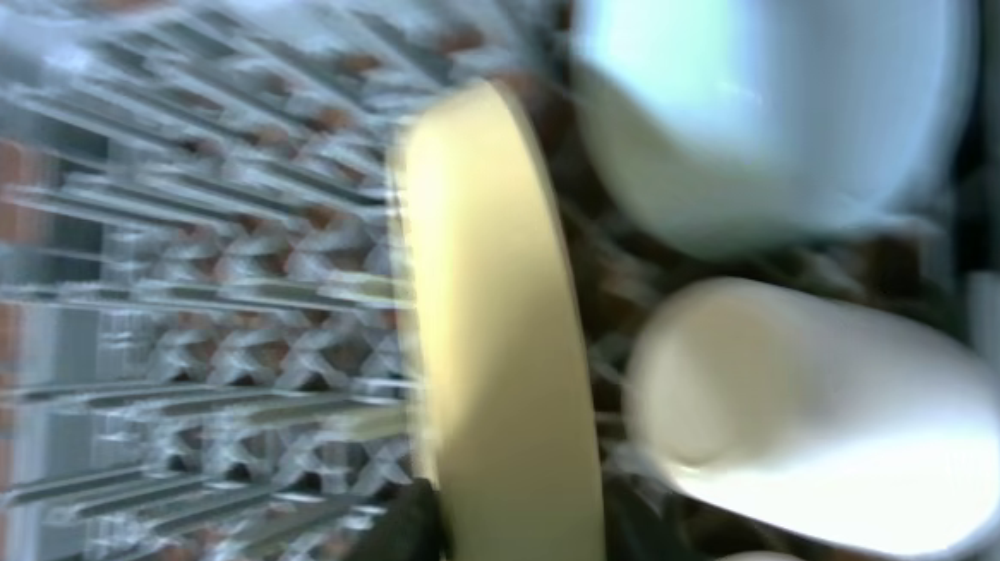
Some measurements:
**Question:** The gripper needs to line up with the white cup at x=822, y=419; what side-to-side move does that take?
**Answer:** right 2.8 inches

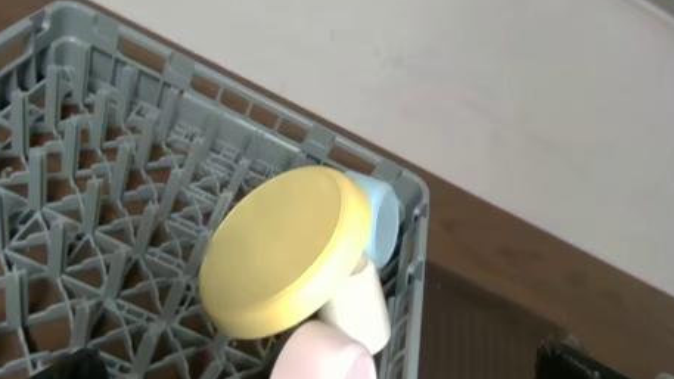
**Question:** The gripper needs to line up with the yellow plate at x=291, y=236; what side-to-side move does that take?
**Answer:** left 0.8 inches

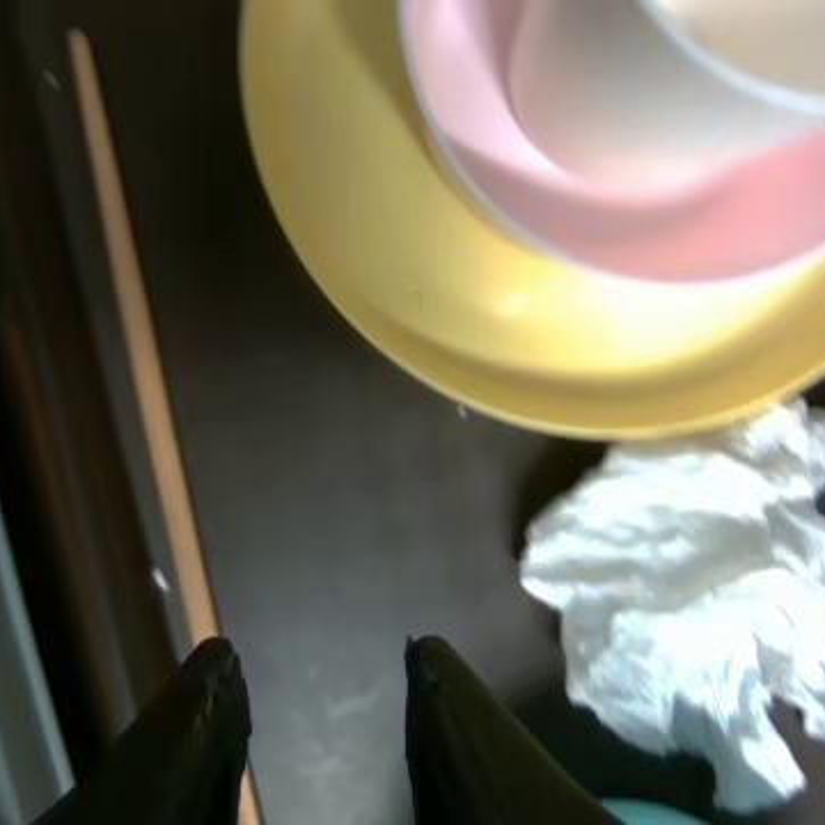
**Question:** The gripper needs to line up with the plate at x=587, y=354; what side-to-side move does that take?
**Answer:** right 2.9 inches

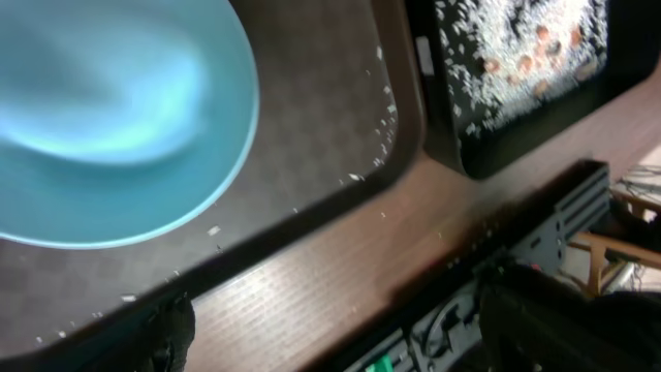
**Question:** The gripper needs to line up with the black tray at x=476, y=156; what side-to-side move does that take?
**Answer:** right 4.6 inches

